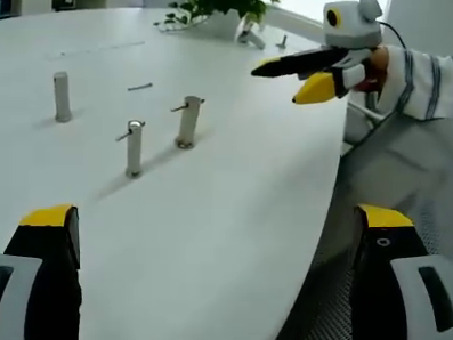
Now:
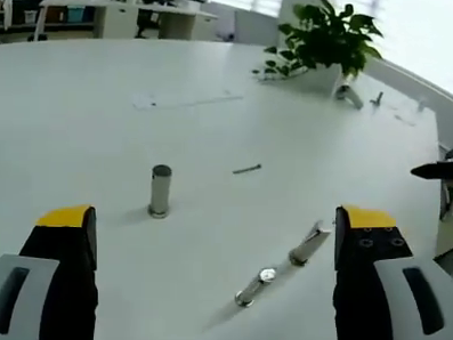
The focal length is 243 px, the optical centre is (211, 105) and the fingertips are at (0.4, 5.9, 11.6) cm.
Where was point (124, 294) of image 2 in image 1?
[32, 178]
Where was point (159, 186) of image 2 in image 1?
[60, 94]
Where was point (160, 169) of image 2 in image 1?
[58, 76]
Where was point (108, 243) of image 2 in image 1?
[21, 146]
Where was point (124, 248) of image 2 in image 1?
[34, 146]
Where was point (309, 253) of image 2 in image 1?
[189, 132]
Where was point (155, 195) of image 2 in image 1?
[59, 104]
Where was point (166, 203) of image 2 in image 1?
[68, 110]
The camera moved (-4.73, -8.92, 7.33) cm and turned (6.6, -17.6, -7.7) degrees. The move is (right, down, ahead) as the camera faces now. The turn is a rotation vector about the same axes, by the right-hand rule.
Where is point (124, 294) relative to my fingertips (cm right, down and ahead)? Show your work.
Same point in image 1: (32, 178)
Lens distortion: too large to triangulate
Estimated depth ≈ 15.4 cm
Right of the camera ≈ -7.6 cm
Down from the camera ≈ 16.6 cm
Offset = (right, down, depth) − fingertips = (-7.6, 16.6, 15.4) − (0.4, 5.9, 11.6) = (-8.0, 10.7, 3.8) cm
Would closing now pinch that exact spot? no
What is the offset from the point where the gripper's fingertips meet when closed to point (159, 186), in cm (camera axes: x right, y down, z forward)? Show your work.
Same point in image 1: (60, 94)
Lens distortion: too large to triangulate
Estimated depth ≈ 23.0 cm
Right of the camera ≈ -5.3 cm
Down from the camera ≈ 8.2 cm
Offset = (right, down, depth) − fingertips = (-5.3, 8.2, 23.0) − (0.4, 5.9, 11.6) = (-5.7, 2.3, 11.4) cm
Would closing now pinch that exact spot? no
